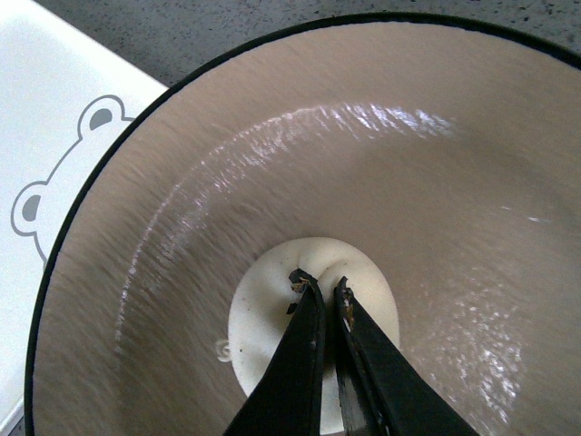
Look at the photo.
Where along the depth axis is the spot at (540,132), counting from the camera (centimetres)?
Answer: 10.7 cm
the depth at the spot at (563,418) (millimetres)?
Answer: 99 mm
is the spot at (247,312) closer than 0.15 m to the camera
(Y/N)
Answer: Y
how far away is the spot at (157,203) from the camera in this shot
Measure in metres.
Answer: 0.145 m
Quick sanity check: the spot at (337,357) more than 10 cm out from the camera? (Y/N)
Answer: N
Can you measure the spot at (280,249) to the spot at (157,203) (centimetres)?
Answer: 6.1 cm
